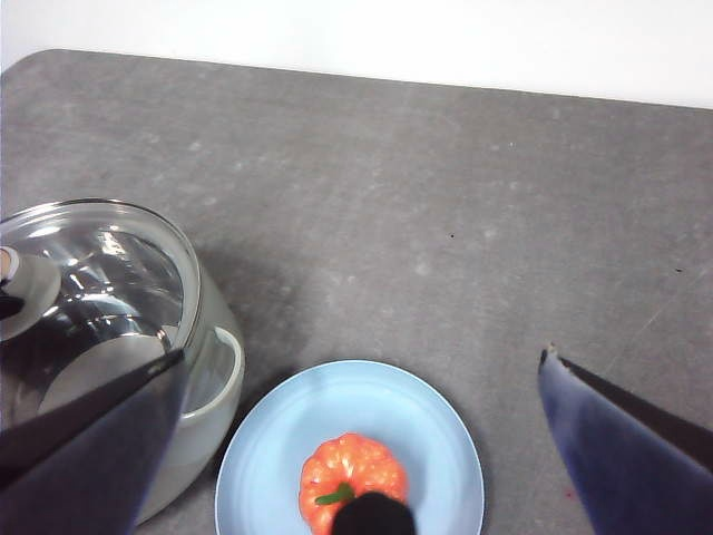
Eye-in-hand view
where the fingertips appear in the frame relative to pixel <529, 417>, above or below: above
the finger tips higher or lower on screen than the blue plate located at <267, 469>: higher
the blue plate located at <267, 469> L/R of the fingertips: left
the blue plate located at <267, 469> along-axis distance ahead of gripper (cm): 20.5
